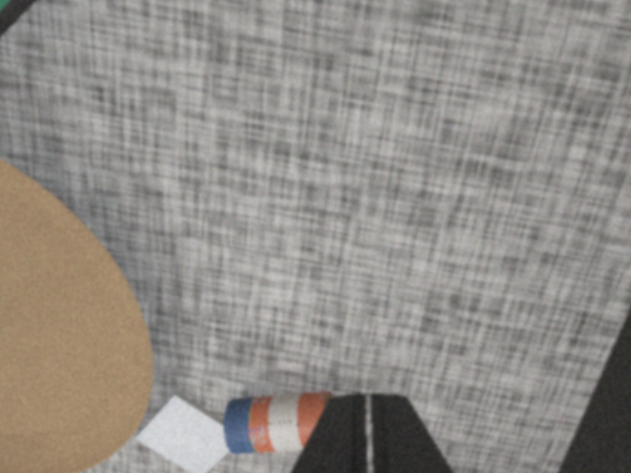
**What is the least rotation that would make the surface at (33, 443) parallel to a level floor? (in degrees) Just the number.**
29

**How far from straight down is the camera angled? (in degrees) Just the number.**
28

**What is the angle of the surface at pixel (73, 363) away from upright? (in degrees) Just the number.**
90

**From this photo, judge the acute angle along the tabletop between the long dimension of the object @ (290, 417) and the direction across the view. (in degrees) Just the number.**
12

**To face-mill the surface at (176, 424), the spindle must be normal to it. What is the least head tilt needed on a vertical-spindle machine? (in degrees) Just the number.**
0

